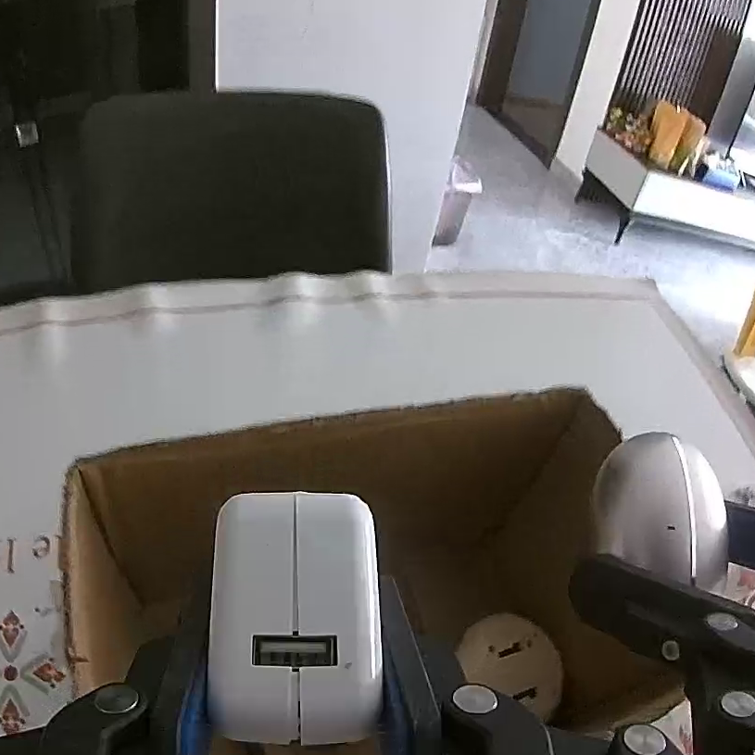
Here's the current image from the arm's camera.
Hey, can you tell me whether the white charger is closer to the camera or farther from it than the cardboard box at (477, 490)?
closer
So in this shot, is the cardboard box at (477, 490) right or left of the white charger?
right
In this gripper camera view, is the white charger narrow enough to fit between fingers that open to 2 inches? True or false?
true
